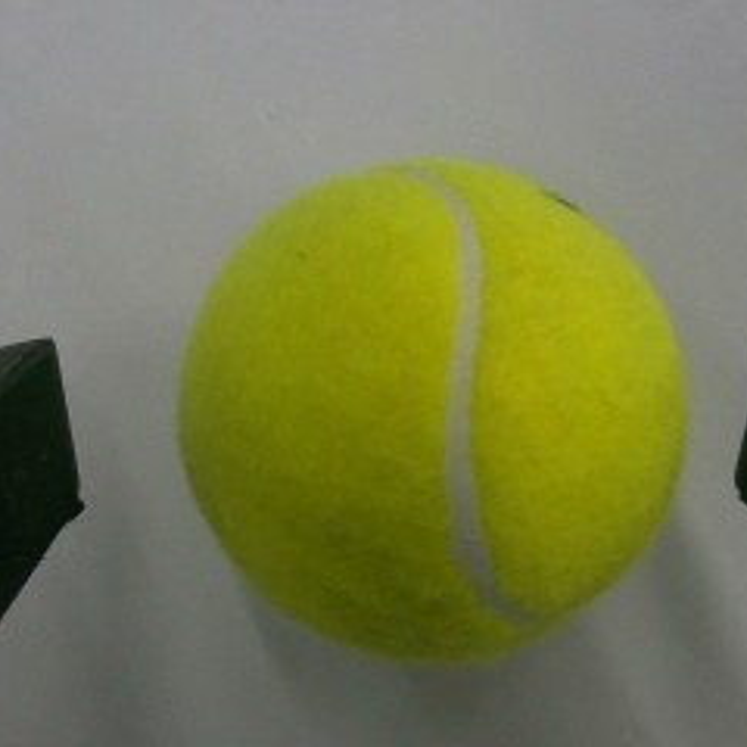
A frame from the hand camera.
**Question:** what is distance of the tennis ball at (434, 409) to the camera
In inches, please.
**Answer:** Roughly 2.6 inches.

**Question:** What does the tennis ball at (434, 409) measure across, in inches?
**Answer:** Roughly 2.3 inches.

